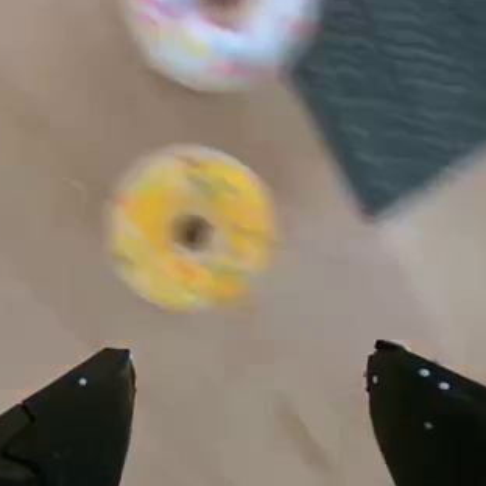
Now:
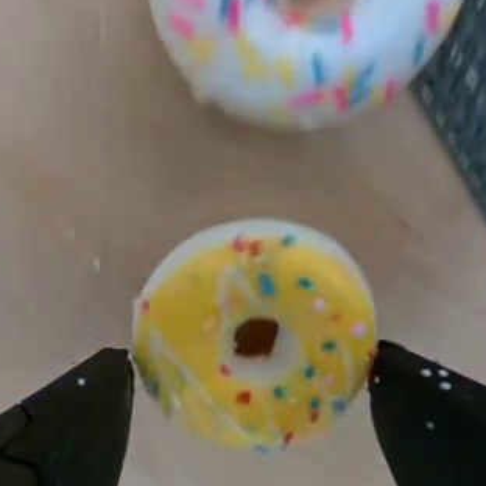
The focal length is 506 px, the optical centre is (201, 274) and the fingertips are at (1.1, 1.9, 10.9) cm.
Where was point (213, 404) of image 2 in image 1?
[170, 274]
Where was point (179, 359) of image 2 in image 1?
[146, 242]
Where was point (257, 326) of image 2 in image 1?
[197, 222]
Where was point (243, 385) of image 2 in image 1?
[190, 261]
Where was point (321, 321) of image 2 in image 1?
[239, 220]
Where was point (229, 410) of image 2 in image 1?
[182, 279]
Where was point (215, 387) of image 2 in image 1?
[172, 262]
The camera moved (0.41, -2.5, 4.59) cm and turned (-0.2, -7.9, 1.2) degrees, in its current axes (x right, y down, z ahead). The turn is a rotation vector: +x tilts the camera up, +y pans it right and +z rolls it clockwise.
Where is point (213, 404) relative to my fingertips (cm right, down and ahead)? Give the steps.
Match in image 1: (170, 274)
Lens distortion: small
Corrected for the turn = (170, 274) rotated by (0.2, 7.9, -1.2) degrees = (240, 272)
Disparity in y = 272 - 404 = -132 px
Pixels from centre = 272 - 274 = -2 px
Depth = (focal length × move down - pixels from centre × move ahead) / disparity = (506 × (-2.5) - (-2) × 4.59) / (-132) = (-1265 - (-9.18)) / (-132) = -1255.82 / (-132) = 9.5 cm
Right of the camera = (x - centre x) × depth / focal length = (213 - 201) × 9.5 / 506 = 0.2 cm
Down from the camera = (y - centre y) × depth / focal length = (404 - 274) × 9.5 / 506 = 2.4 cm
Offset = (right, down, depth) - fingertips = (0.2, 2.4, 9.5) - (1.1, 1.9, 10.9) = (-0.9, 0.5, -1.4) cm
Would the fingertips close on that exact spot? yes
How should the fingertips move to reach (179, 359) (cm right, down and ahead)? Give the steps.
Match in image 1: (146, 242)
Lens distortion: small
Corrected for the turn = (146, 242) rotated by (0.2, 7.9, -1.2) degrees = (215, 241)
Disparity in y = 241 - 359 = -118 px
Pixels from centre = 241 - 274 = -33 px
Depth = (focal length × move down - pixels from centre × move ahead) / disparity = (506 × (-2.5) - (-33) × 4.59) / (-118) = (-1265 - (-151.47)) / (-118) = -1113.53 / (-118) = 9.4 cm
Right of the camera = (x - centre x) × depth / focal length = (179 - 201) × 9.4 / 506 = -0.4 cm
Down from the camera = (y - centre y) × depth / focal length = (359 - 274) × 9.4 / 506 = 1.6 cm
Offset = (right, down, depth) - fingertips = (-0.4, 1.6, 9.4) - (1.1, 1.9, 10.9) = (-1.5, -0.3, -1.5) cm
Would the fingertips close on that exact spot? yes
